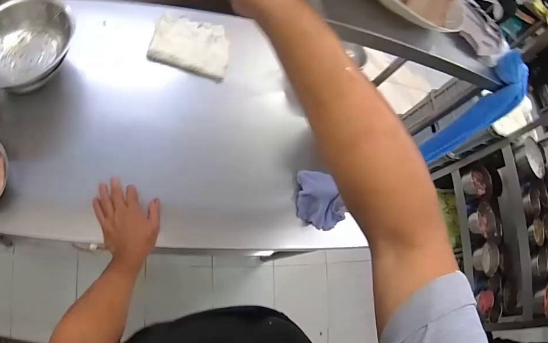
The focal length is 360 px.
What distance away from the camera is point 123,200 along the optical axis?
2.218ft

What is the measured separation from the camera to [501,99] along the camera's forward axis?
24.09 inches

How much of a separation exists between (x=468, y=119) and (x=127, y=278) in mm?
749

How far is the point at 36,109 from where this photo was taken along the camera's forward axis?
2.253ft

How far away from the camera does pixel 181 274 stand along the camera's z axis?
1515mm

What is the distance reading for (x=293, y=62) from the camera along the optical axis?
30.8cm

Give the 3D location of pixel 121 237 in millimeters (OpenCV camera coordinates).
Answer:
(-290, 129, 635)

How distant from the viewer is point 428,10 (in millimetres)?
429

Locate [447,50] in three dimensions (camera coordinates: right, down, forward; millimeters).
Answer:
(320, -205, 558)

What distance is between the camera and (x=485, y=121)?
2.159 feet

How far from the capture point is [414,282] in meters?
0.29

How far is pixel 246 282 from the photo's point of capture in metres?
1.73

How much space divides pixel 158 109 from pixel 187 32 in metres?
0.23

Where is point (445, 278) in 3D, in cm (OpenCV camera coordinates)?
(15.2, 9.0, 27.3)
